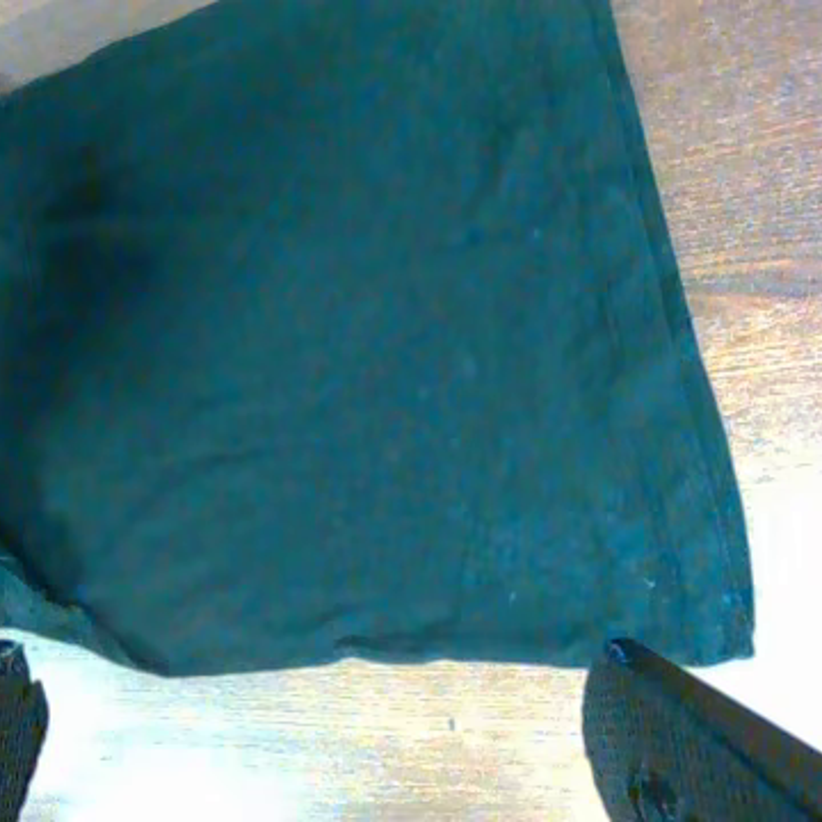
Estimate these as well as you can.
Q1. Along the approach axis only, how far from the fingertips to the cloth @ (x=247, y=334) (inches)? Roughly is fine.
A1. Approximately 12 in

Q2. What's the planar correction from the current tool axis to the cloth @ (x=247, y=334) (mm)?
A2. Left: 35 mm and down: 58 mm

